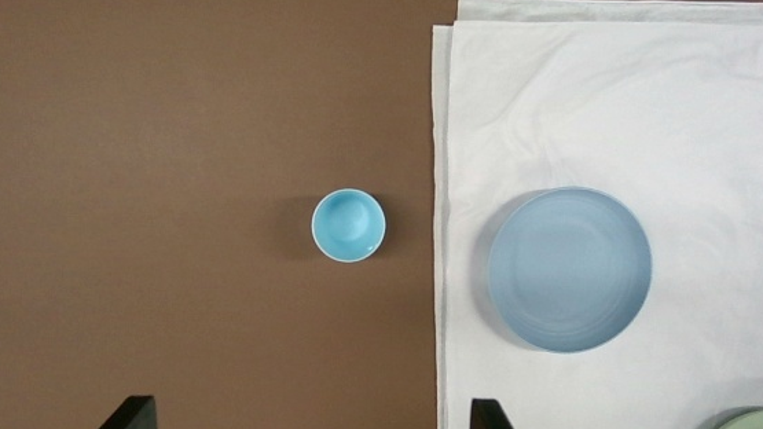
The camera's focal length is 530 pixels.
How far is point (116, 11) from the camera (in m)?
0.606
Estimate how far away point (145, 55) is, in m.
0.611
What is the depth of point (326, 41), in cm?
61.5
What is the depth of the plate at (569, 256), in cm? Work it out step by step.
True size ≈ 19.5 cm
Edges: (569, 187), (569, 351)
Size in pixels = 351 - 187 = 164 px
Depth = focal length × true size / size in pixels = 530 × 19.5 / 164 = 63.0 cm
